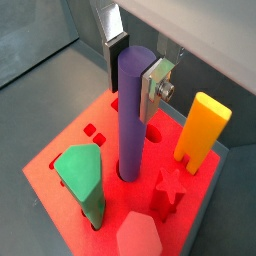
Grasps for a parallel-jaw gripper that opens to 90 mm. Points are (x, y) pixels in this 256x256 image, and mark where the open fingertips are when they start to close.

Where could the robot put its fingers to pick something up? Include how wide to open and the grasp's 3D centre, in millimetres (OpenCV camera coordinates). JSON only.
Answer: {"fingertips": [[147, 179], [185, 214]], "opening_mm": 57, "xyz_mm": [54, 68, 207]}

